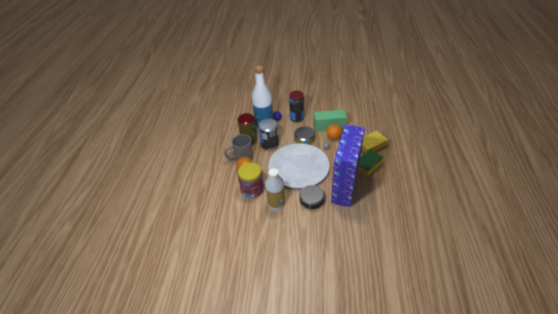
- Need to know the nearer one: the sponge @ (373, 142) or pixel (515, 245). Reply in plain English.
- Pixel (515, 245) is closer to the camera.
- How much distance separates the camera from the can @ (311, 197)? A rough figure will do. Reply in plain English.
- Close to 1.2 m.
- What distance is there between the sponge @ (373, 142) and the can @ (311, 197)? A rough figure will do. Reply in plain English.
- Roughly 0.4 m in a straight line.
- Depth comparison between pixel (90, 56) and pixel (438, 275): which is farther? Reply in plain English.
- Pixel (90, 56) is farther.
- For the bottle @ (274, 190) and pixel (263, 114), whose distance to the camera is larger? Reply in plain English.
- Probably pixel (263, 114).
